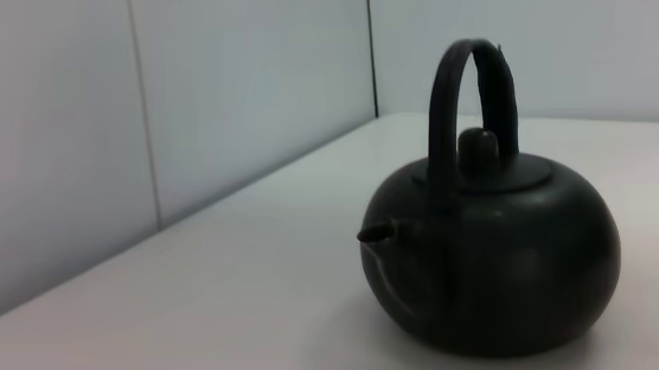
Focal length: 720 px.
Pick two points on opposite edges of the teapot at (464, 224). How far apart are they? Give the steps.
True span: about 11.8 cm
Edges: (370, 288), (556, 163)
Span in the image = sqrt((556 - 370)^2 + (288 - 163)^2) = 224 px
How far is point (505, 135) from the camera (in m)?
0.416
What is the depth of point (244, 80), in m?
0.714
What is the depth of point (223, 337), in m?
0.424
